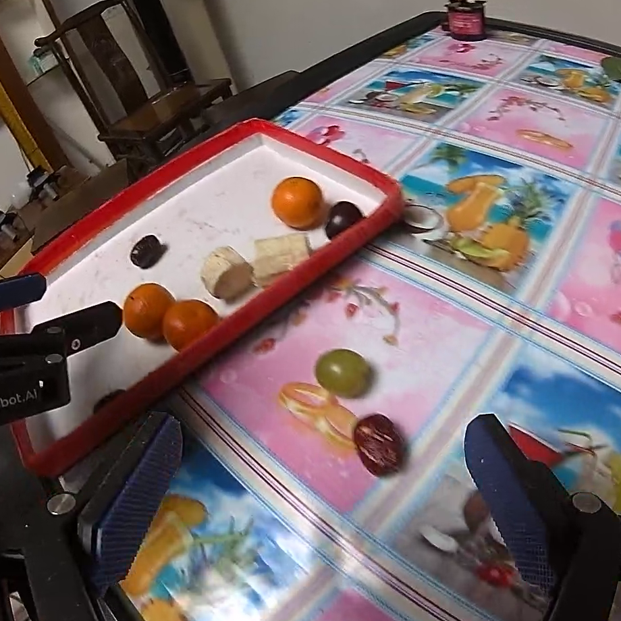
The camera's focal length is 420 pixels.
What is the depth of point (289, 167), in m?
0.353
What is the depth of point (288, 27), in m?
1.551
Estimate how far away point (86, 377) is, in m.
0.250
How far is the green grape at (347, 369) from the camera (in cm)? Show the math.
Physical size ≈ 2.4 cm
Edges: (335, 395), (355, 352)
Size in the image = √((355 - 335)² + (395 - 352)²) = 47 px
Distance = focal length × physical size / size in the image = 420 × 2.4 / 47 = 21.4 cm
